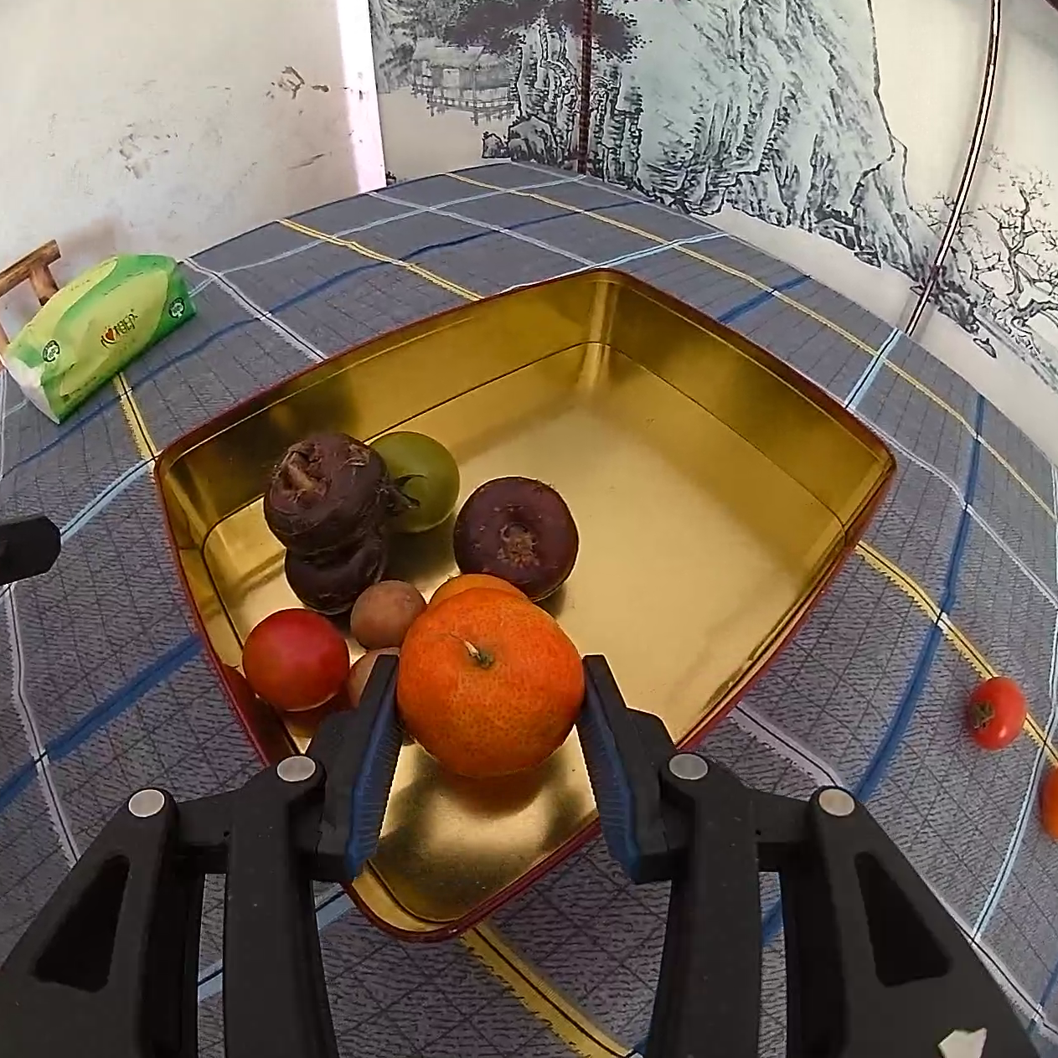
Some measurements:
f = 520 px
**Question:** Would the tangerine at (489, 670) make it through a 0.07m-wide passage? (Y/N)
**Answer:** Y

**Question:** the depth at the tangerine at (489, 670)?
**Answer:** Looks like 0.096m.

